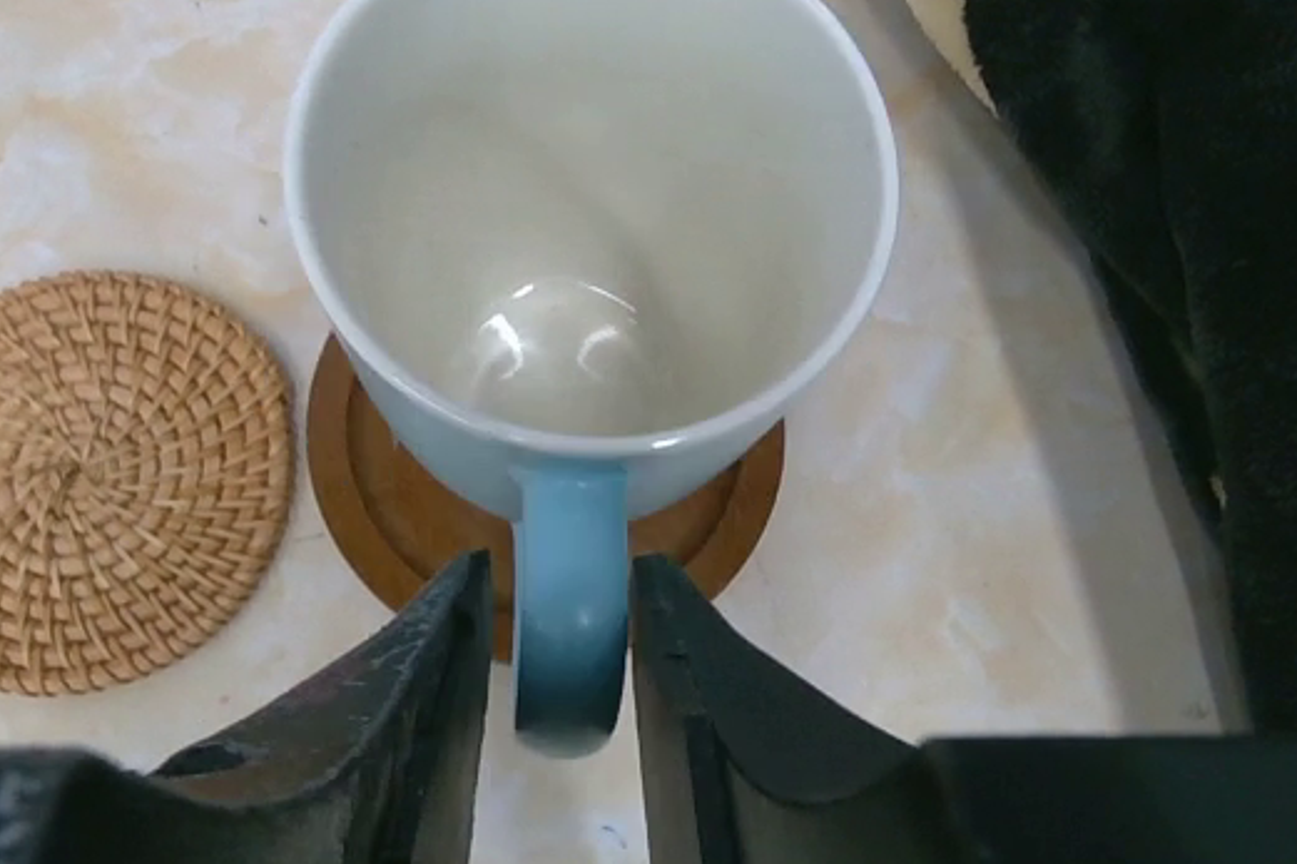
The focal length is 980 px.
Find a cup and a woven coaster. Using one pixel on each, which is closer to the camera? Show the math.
Cup: pixel (591, 155), depth ≈ 17.9 cm
Woven coaster: pixel (75, 466), depth ≈ 22.0 cm
Comparison: 17.9 < 22.0
Closer: cup
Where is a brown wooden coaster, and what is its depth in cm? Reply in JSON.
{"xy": [397, 526], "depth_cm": 21.7}
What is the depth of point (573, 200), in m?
0.19
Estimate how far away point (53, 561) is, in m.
0.21
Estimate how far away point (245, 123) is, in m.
0.25
